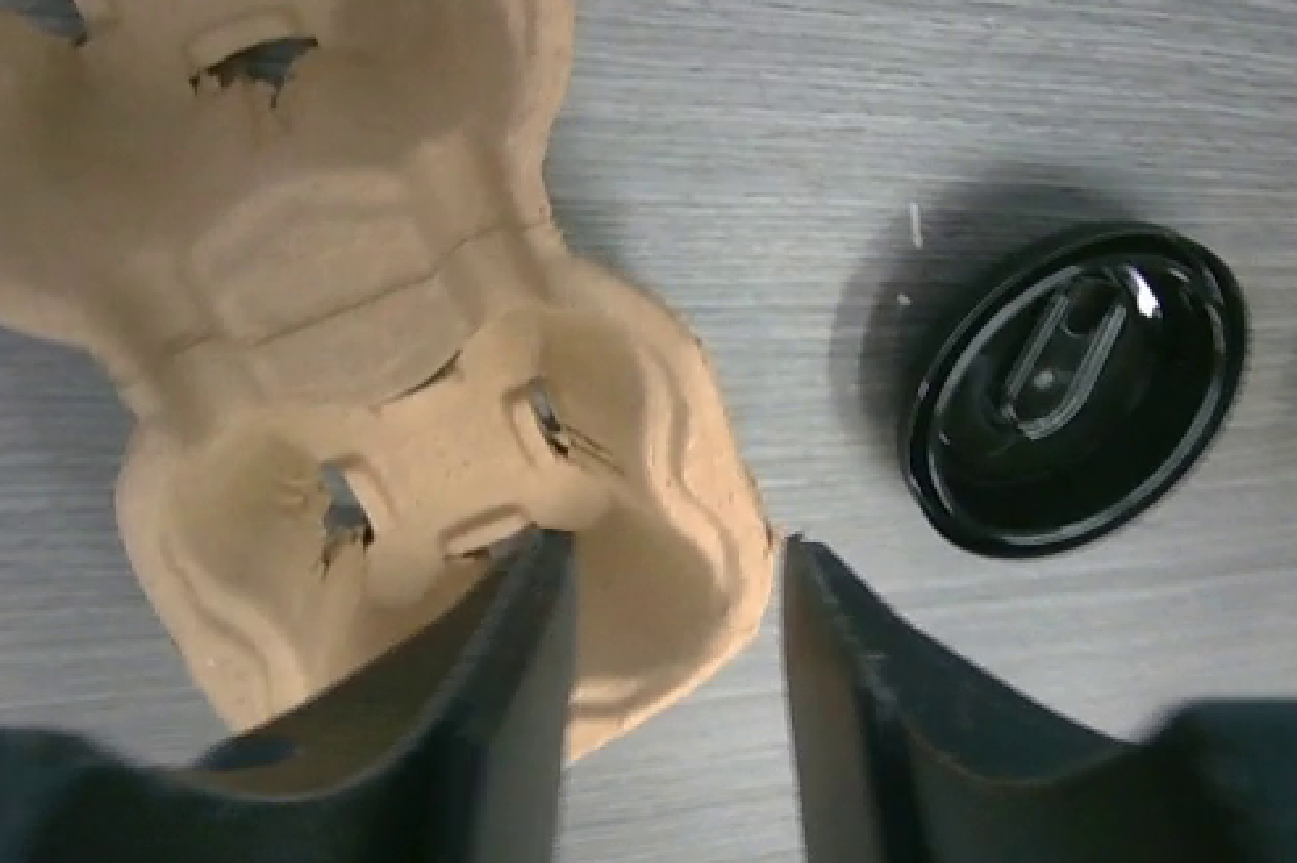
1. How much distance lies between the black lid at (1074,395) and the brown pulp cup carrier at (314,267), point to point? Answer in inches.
7.4 inches
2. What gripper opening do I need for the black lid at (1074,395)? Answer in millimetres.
88 millimetres
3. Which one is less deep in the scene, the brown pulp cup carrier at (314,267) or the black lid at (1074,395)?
the brown pulp cup carrier
